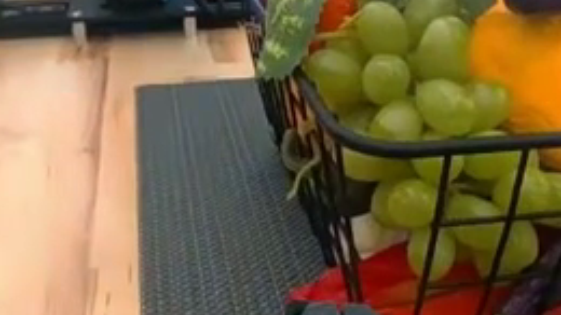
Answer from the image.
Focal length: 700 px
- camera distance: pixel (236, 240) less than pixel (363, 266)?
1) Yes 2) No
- 2)
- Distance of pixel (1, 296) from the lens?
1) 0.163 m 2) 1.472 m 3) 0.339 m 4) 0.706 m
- 3)
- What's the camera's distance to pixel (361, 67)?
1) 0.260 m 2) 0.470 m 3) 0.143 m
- 1)
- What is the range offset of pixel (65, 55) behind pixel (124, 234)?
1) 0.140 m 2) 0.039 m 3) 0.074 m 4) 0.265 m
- 4)
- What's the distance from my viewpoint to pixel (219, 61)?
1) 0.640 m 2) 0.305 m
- 1)
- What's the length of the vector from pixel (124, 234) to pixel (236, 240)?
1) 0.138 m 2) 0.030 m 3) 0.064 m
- 3)
